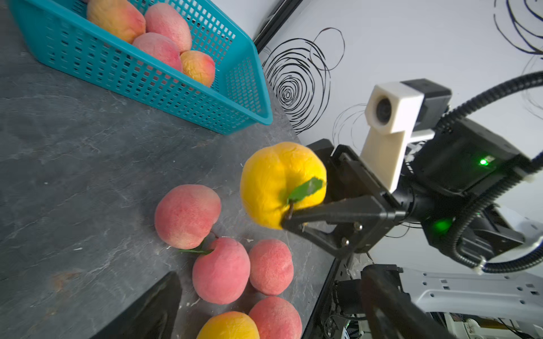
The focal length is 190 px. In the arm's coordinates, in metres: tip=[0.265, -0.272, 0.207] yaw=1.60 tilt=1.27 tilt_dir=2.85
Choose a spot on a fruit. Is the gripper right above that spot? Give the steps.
Fruit: at (187, 212)
Where the gripper would land: (138, 306)
Offset right in the picture: about 0.000 m
Offset up in the picture: about 0.081 m
Picture right, in the arm's axes = (cos(yaw), sin(yaw)) = (cos(1.60), sin(1.60)) = (-0.029, 1.000)
Picture up, in the arm's axes = (-sin(yaw), cos(yaw)) = (-1.000, -0.029)
Move = offset right * picture right + offset up * picture up = 0.000 * (-0.029, 1.000) + 0.081 * (-1.000, -0.029) = (-0.081, -0.002) m
Target = tip + move = (0.265, -0.272) + (-0.081, -0.002) = (0.184, -0.274) m
Distance to move = sqrt((-0.081)^2 + (-0.002)^2) = 0.081 m
Lined up (within 0.02 m)? 0.081 >= 0.02, so no
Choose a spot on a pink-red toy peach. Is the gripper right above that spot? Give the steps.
Pink-red toy peach: at (167, 23)
Where the gripper would land: (138, 306)
Offset right in the picture: about -0.122 m, ignoring height (the point only appears right of the landing spot because of the viewpoint)
Offset up in the picture: about 0.370 m
Picture right, in the arm's axes = (cos(yaw), sin(yaw)) = (cos(1.60), sin(1.60)) = (-0.029, 1.000)
Picture up, in the arm's axes = (-sin(yaw), cos(yaw)) = (-1.000, -0.029)
Move = offset right * picture right + offset up * picture up = -0.122 * (-0.029, 1.000) + 0.370 * (-1.000, -0.029) = (-0.366, -0.133) m
Target = tip + move = (0.265, -0.272) + (-0.366, -0.133) = (-0.101, -0.405) m
Distance to move = sqrt((-0.366)^2 + (-0.133)^2) = 0.389 m
Lined up (within 0.02 m)? 0.389 >= 0.02, so no
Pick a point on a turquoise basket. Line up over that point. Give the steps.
Turquoise basket: at (68, 44)
Where the gripper would land: (138, 306)
Offset right in the picture: about -0.171 m
Offset up in the picture: about 0.211 m
Picture right, in the arm's axes = (cos(yaw), sin(yaw)) = (cos(1.60), sin(1.60)) = (-0.029, 1.000)
Picture up, in the arm's axes = (-sin(yaw), cos(yaw)) = (-1.000, -0.029)
Move = offset right * picture right + offset up * picture up = -0.171 * (-0.029, 1.000) + 0.211 * (-1.000, -0.029) = (-0.206, -0.177) m
Target = tip + move = (0.265, -0.272) + (-0.206, -0.177) = (0.059, -0.449) m
Distance to move = sqrt((-0.206)^2 + (-0.177)^2) = 0.272 m
Lined up before moving (within 0.02 m)? 0.272 >= 0.02, so no
